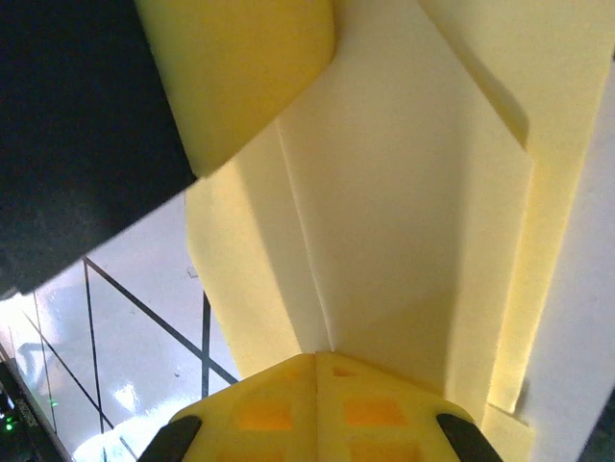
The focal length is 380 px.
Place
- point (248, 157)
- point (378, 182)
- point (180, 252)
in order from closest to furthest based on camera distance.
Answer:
1. point (378, 182)
2. point (248, 157)
3. point (180, 252)

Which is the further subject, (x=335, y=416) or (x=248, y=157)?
(x=248, y=157)

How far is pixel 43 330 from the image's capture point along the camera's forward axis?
0.27 metres

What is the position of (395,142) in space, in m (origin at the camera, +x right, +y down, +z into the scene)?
(0.016, -0.017, 0.070)

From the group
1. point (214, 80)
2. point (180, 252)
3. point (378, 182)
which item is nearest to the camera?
point (214, 80)

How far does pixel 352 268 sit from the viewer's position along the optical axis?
0.08 m

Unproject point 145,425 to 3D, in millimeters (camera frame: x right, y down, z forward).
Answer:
(-78, 92, 182)

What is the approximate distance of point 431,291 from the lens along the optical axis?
7.2 cm

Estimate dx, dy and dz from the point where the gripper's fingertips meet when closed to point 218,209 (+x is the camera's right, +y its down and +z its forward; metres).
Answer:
(-0.027, -0.042, 0.016)

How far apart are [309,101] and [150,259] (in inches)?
3.69

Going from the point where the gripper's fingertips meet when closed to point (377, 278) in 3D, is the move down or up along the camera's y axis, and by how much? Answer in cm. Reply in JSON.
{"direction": "up", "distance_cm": 2.5}

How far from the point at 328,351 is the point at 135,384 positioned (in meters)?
0.13

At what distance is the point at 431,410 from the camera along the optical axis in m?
0.06

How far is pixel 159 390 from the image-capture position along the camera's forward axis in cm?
16.2

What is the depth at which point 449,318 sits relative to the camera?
0.232ft

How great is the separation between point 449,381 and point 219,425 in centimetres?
4.4

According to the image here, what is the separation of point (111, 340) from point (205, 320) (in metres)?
0.09

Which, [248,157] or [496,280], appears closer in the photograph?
[496,280]

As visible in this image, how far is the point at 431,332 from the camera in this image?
74 mm

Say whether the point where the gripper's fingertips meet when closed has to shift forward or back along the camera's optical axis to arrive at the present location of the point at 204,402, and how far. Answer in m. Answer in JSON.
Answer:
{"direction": "back", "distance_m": 0.024}

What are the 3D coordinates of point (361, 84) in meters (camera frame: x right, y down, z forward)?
(0.010, -0.029, 0.072)

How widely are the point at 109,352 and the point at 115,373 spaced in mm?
11

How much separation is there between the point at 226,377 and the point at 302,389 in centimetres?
6.2

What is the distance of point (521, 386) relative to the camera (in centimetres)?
6.5

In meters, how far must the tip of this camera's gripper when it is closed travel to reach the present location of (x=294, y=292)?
0.02

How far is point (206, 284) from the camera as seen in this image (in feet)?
0.40

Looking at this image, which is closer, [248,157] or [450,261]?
[450,261]
